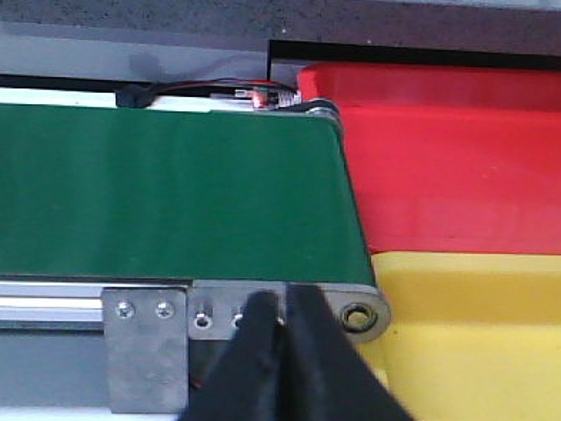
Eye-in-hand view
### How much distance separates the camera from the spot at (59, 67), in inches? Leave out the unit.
23.0

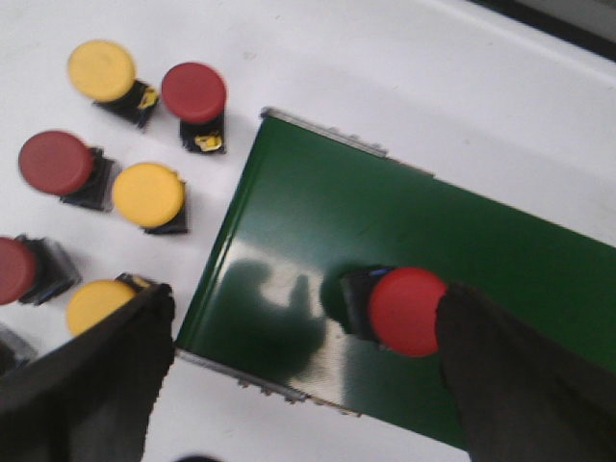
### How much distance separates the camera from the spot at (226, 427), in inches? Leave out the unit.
12.9

